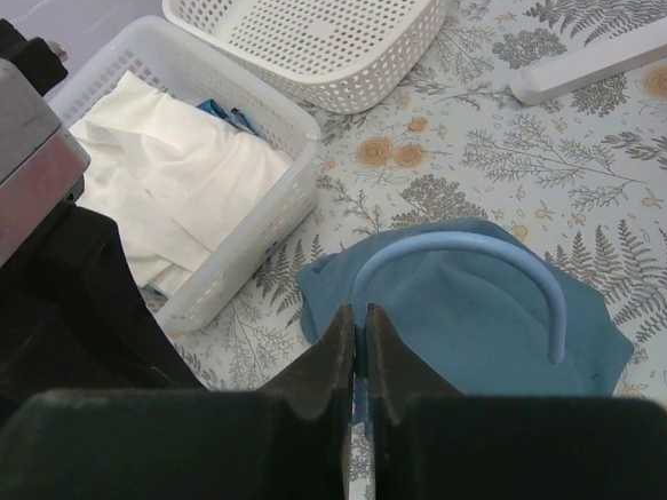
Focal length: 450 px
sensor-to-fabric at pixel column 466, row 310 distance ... 35.2 cm.
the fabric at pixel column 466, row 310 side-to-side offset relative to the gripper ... 7.9 cm to the right.
